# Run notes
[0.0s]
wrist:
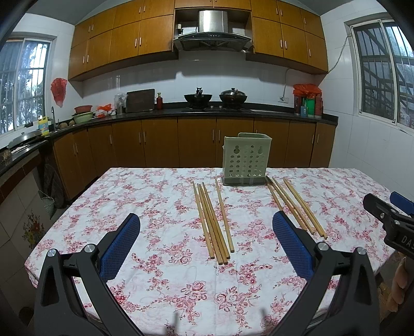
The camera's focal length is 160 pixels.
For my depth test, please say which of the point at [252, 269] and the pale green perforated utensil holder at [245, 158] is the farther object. It's the pale green perforated utensil holder at [245, 158].
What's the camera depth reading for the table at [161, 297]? I'd estimate 16.4 cm.
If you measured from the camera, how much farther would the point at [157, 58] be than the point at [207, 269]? Looks like 138.3 cm.
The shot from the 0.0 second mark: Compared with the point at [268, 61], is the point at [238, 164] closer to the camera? yes
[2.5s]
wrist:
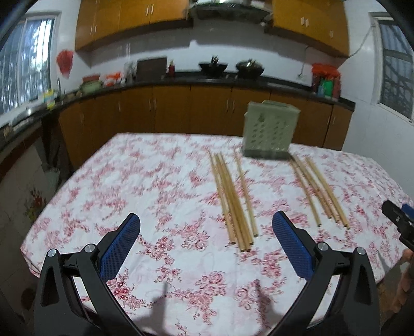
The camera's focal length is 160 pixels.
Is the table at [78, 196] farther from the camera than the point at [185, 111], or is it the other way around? The point at [185, 111] lies farther out.
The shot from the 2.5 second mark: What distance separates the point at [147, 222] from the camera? I'd say 23.2 cm.
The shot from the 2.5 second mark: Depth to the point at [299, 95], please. 129.2 cm from the camera.
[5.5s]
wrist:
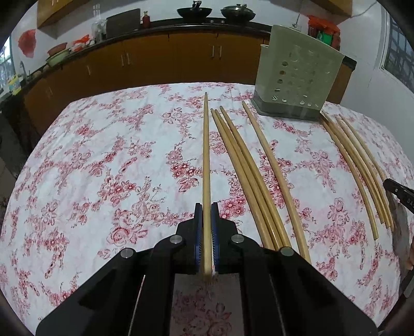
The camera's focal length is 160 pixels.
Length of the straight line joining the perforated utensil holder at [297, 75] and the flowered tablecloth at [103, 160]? Roughly 28.4 cm in a straight line.
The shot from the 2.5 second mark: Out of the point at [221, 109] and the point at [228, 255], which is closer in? The point at [228, 255] is nearer the lens.
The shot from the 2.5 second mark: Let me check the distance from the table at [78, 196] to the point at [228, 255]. Roughly 31.7 cm in a straight line.
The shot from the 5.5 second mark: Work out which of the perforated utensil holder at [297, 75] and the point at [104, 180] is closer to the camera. The point at [104, 180], by the look of it.
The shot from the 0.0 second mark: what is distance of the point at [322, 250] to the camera Depth: 5.9 cm.
